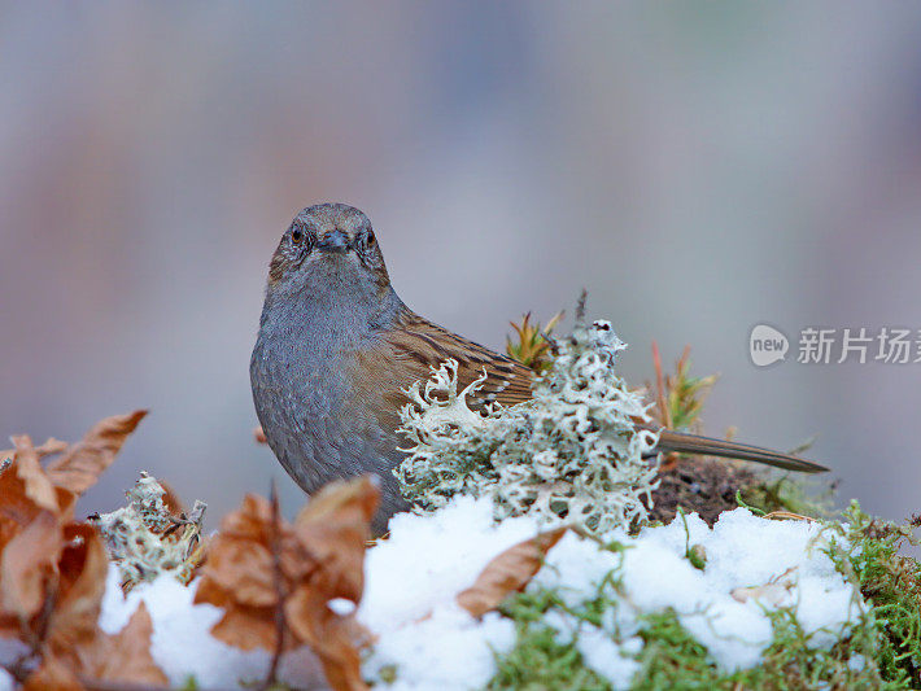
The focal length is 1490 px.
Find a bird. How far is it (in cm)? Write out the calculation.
Pixel: (374, 363)
Endpoints: (261, 324), (825, 468)
Apparent size = √((825 - 261)² + (468 - 324)²) = 582 px
Physical size ≈ 13.8 cm
Distance from the camera = focal length · physical size / apparent size = 1490 · 13.8 / 582 = 35.3 cm
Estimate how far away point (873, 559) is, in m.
0.264
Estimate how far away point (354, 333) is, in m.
0.357
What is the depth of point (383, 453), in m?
0.337
